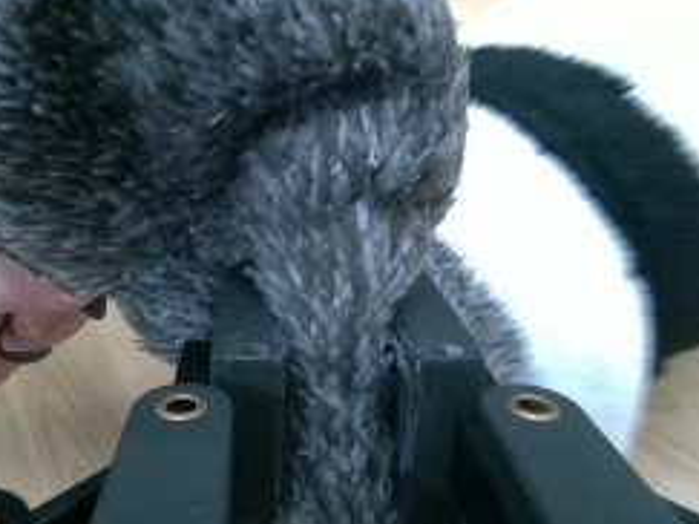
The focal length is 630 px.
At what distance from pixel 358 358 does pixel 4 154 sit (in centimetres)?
5.3

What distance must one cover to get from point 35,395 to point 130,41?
0.31 m

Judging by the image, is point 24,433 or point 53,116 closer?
point 53,116

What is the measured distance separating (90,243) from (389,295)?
46mm

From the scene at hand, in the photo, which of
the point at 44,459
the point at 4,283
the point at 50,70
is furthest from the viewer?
the point at 44,459

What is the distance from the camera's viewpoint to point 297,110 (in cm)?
8.2

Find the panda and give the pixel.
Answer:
[671, 168]

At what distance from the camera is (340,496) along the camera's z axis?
0.08 meters

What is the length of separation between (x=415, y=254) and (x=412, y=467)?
0.03m

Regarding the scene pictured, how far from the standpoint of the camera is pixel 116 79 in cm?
7.7

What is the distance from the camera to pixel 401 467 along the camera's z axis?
0.08 metres

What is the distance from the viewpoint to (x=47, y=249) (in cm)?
9.1

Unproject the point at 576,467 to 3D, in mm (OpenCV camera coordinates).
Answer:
(22, 20, 64)

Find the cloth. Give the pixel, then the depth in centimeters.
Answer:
[191,99], 7.9 centimeters

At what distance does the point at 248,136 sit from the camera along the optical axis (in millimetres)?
84

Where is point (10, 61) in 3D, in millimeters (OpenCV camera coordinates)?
(-41, -24, 71)

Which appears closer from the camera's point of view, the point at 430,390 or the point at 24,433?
the point at 430,390

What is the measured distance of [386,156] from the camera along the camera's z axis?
8.3 centimetres

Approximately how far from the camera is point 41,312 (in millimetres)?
207
